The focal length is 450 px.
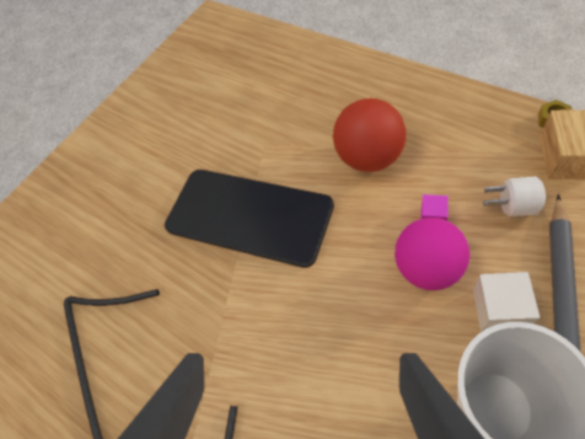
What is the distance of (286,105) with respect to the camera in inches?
19.24

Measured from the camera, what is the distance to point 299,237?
1.308 ft

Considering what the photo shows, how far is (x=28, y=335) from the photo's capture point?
412mm

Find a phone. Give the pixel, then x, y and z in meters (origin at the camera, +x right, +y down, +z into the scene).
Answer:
(252,217), at (-0.036, -0.003, 0.418)

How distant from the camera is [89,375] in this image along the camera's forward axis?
38.3cm

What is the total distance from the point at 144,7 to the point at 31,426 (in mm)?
1826

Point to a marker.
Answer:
[563,276]

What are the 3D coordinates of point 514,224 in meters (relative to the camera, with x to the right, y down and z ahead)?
(0.189, 0.004, 0.376)

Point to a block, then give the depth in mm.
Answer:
(434, 207), 374 mm

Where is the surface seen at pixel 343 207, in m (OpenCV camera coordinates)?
(0.048, -0.012, 0.415)

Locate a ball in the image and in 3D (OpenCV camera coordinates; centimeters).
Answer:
(431,253), at (10.1, 2.5, 32.1)

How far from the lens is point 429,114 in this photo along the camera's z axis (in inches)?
17.61

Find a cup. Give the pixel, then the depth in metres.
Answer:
[530, 394], 0.304 metres

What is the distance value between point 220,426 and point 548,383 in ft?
0.755

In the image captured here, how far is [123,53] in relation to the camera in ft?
5.618

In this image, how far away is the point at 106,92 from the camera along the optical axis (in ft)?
5.318

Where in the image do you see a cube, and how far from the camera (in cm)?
[504,299], 31.6 cm

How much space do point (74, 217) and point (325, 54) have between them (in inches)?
12.76

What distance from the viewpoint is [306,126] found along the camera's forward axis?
46.9cm
